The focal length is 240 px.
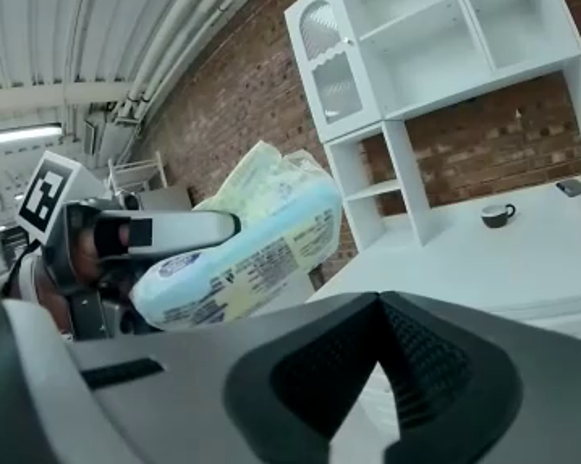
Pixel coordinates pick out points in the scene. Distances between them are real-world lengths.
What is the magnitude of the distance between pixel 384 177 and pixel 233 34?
1.65m

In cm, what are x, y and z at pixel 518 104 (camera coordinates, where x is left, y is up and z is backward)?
(-87.8, 48.4, -58.9)

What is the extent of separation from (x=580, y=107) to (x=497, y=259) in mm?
633

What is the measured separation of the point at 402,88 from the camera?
2.795ft

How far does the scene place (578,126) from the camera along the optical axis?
44.6 cm

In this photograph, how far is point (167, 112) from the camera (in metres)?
2.73

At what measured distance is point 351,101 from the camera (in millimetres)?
811

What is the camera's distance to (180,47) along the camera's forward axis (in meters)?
1.79

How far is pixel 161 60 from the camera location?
1.97 meters

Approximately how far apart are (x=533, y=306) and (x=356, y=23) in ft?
3.59

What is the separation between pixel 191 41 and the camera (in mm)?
1740

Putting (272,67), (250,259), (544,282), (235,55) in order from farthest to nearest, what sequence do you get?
(235,55), (272,67), (544,282), (250,259)

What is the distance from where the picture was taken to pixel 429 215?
0.92 m

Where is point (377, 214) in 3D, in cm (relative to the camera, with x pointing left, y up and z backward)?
(-41.7, 7.8, -114.1)

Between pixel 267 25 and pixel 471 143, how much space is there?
4.998 feet

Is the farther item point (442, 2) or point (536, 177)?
point (536, 177)

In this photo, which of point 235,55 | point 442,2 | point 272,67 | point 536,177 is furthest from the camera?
point 235,55

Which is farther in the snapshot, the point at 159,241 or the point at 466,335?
the point at 159,241

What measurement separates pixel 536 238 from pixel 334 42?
1023 mm

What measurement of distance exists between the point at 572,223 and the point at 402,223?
0.74 m

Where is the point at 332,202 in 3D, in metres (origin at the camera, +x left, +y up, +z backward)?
(-0.025, 0.017, -0.146)

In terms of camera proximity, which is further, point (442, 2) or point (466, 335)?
point (442, 2)

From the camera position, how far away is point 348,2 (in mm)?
685
